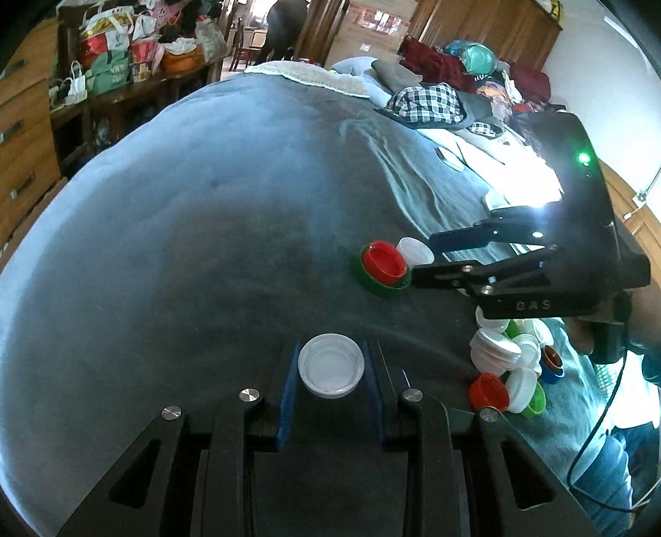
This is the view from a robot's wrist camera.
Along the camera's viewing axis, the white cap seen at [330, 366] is 10.9 cm out.
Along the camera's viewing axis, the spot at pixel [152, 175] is 17.7 cm out.
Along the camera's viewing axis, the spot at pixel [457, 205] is 35.7 cm out.
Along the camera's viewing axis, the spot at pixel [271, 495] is 7.4 cm out.
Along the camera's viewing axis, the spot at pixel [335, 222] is 20.8 cm out.
